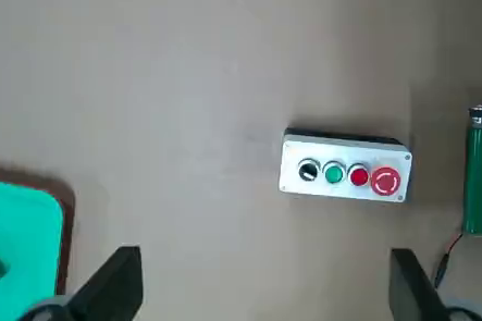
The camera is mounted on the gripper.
The breadth of the red button seen at column 384, row 177 is about 3.6 cm.
